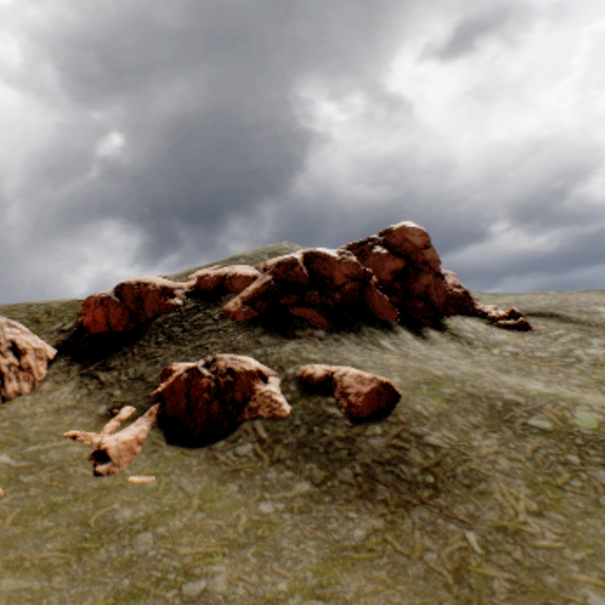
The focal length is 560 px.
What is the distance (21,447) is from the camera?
2654cm

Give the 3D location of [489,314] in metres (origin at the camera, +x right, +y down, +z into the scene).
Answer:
(14.58, 0.74, 47.36)

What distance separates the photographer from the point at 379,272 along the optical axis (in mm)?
45984

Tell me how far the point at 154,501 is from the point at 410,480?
33.8 feet

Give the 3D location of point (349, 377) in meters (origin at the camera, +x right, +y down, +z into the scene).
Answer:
(2.15, 3.61, 28.95)

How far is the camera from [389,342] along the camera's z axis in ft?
120

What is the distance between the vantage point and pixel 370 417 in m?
27.0

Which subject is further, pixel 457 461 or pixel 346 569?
pixel 457 461

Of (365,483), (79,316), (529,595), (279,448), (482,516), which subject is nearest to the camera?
(529,595)

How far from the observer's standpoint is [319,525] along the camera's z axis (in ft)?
71.9

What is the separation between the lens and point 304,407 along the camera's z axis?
1111 inches

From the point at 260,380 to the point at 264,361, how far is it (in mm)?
1967

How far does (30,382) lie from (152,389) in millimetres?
8607

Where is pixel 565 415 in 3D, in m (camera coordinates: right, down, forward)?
(12.23, 5.17, 29.18)

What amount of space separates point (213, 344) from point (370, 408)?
11.4 m

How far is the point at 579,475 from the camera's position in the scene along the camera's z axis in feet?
82.7

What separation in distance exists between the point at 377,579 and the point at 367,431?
746cm

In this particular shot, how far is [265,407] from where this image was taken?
93.4ft

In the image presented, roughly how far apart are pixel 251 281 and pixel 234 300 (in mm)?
2208

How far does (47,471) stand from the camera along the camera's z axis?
24.7m

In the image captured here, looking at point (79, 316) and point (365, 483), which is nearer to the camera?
point (365, 483)

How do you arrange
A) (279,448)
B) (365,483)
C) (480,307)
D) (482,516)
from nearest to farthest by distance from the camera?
1. (482,516)
2. (365,483)
3. (279,448)
4. (480,307)
